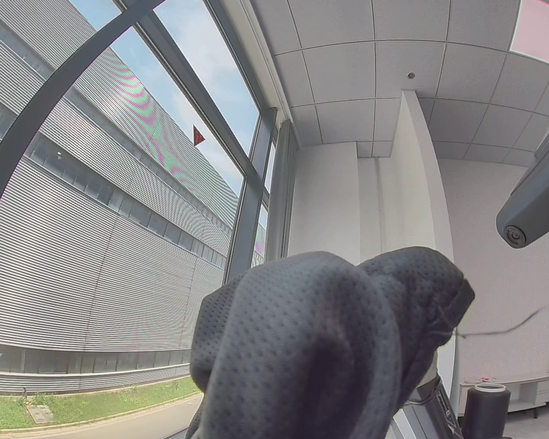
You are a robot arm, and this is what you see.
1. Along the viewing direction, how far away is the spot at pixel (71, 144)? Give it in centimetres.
58.1 cm.
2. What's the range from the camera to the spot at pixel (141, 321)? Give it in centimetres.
82.0 cm.
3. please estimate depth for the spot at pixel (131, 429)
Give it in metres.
0.608 m.
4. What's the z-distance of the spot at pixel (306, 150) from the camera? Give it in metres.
2.652 m.
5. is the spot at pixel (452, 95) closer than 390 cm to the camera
Yes.
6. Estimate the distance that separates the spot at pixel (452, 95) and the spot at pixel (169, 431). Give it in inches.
134.2 in.
